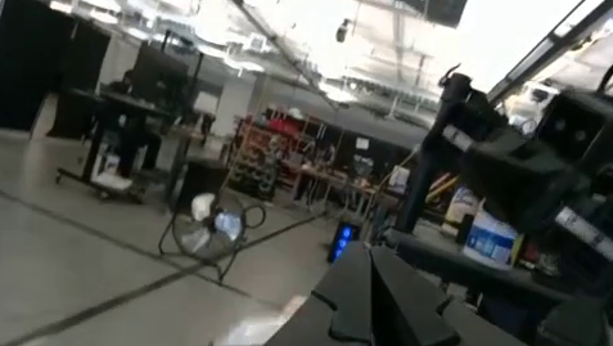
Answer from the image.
Which of the spot at pixel 102,116 and the spot at pixel 361,143 is at the greater distance from the camera? Answer in a sentence. -> Between the spot at pixel 102,116 and the spot at pixel 361,143, the more distant from the lens is the spot at pixel 361,143.
How far into the scene is the spot at pixel 14,210, counting from the camera? Round it. Answer in a sentence. -> Looking through the camera, the spot at pixel 14,210 is about 2.9 meters away.
Please report the distance between the lens and the spot at pixel 151,300. Round it. Answer in a sentence. -> The distance from the camera to the spot at pixel 151,300 is 2.3 meters.
Where along the depth axis is the spot at pixel 562,218, counting from the camera? Round it. Answer in a sentence. -> Measured from the camera, the spot at pixel 562,218 is 0.3 meters away.
how far between the spot at pixel 361,143 and the spot at pixel 14,210
Round it. Answer in a sentence. -> Between the spot at pixel 361,143 and the spot at pixel 14,210, the distance is 3.4 meters.
Which is the far one, the spot at pixel 134,292 or the spot at pixel 36,224? Answer in a sentence. -> As for the spot at pixel 134,292 and the spot at pixel 36,224, the farther away is the spot at pixel 36,224.
